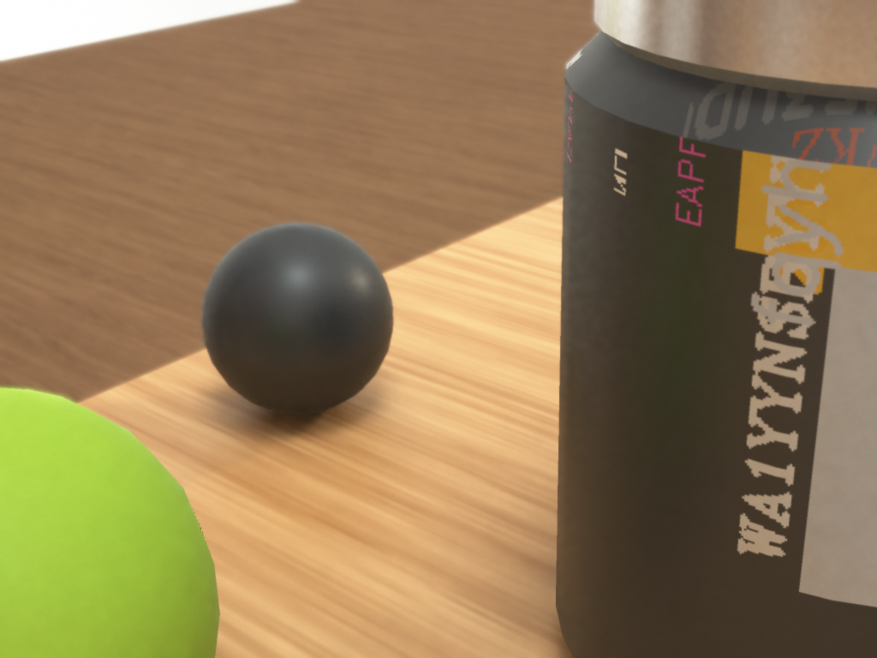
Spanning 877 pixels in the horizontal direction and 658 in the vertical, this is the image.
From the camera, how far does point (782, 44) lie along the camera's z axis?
0.415ft

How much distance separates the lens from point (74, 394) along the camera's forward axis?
85.39 inches

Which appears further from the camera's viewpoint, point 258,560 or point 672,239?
point 258,560

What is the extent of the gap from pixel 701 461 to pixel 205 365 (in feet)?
0.547

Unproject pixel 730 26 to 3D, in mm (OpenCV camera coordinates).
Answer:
(30, -31, 130)

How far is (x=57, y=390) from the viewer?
218.6 cm

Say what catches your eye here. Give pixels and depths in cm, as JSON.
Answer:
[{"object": "ball", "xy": [297, 318], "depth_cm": 24.3}]

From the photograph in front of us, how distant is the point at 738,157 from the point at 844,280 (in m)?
0.017

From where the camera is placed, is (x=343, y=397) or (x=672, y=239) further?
(x=343, y=397)

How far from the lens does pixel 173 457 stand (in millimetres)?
251

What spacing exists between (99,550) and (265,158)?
338.5 centimetres

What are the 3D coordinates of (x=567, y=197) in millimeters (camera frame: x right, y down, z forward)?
(17, -17, 163)

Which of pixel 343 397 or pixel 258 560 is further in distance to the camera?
pixel 343 397

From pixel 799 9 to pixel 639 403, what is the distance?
5.0 centimetres

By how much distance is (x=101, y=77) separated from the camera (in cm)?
442.2

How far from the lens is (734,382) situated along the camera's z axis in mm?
139

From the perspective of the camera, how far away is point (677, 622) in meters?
0.157

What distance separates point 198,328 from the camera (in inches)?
94.99
